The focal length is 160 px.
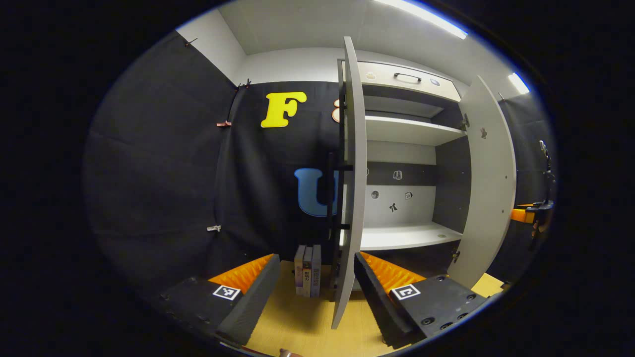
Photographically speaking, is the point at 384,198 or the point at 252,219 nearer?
the point at 384,198

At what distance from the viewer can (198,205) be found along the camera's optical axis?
0.59m

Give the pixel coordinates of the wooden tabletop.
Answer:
[297,322]

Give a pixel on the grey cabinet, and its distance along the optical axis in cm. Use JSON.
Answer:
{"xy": [412, 131], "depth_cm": 50.7}

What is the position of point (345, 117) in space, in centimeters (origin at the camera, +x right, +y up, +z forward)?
(9.0, 22.4, 45.5)

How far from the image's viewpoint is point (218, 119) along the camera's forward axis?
71.5 cm

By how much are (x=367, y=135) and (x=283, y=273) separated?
90.1cm

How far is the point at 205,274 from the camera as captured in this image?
52.0 centimetres

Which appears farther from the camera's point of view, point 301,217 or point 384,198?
point 301,217

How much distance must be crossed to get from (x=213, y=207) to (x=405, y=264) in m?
1.01

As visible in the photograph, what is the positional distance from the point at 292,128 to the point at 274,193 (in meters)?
0.45

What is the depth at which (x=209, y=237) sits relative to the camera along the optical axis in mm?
632

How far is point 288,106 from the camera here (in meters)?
0.91

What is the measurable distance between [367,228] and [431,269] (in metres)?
0.40

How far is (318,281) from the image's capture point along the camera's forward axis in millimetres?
511

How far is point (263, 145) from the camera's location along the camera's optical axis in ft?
2.91

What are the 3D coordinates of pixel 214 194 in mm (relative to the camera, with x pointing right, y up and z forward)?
(-548, -83, 718)

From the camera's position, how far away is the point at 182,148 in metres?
0.49

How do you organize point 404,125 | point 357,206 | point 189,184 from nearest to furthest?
point 357,206 < point 404,125 < point 189,184
